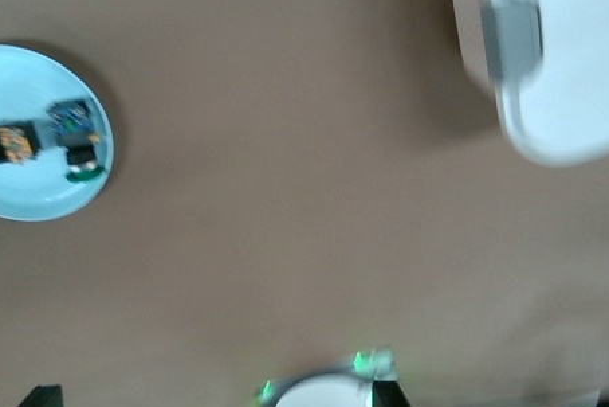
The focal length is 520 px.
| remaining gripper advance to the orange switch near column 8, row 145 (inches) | 13 |
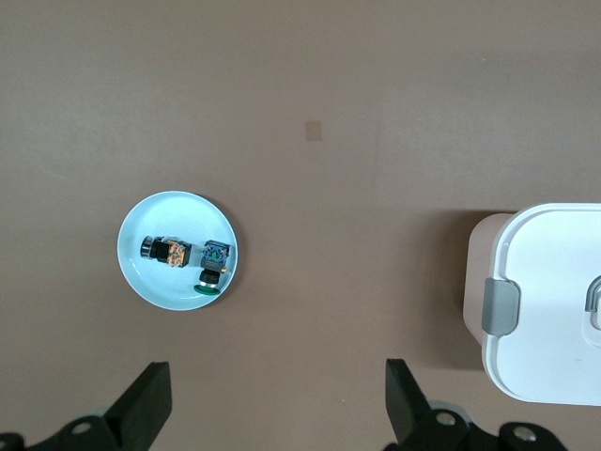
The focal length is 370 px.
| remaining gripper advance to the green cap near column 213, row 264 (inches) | 15 |
